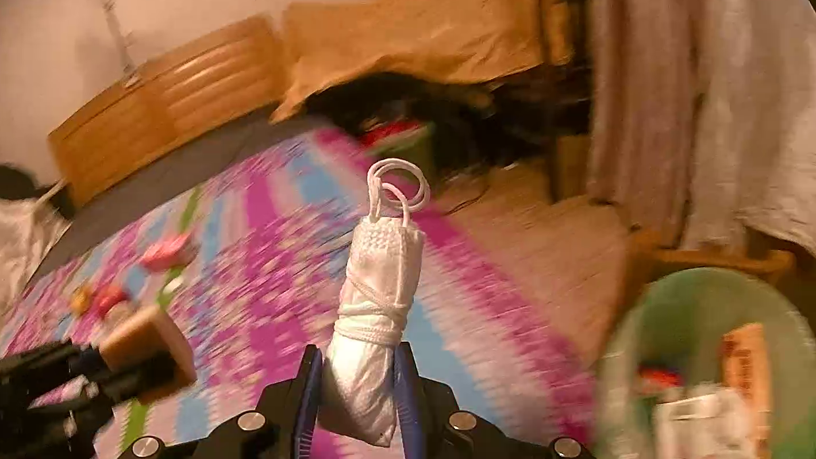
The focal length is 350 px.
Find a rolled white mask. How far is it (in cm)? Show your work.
Position in the image: (377, 326)
Edges: (339, 295), (411, 306)
Size in the image = sqrt((411 - 339)^2 + (306 - 295)^2) = 73 px
True size: about 2.6 cm
Depth = focal length * true size / size in the image = 350 * 2.6 / 73 = 12.5 cm
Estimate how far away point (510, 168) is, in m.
1.551
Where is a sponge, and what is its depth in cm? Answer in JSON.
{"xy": [145, 343], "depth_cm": 15.8}
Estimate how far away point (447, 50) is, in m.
1.187
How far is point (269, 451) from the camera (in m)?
0.071
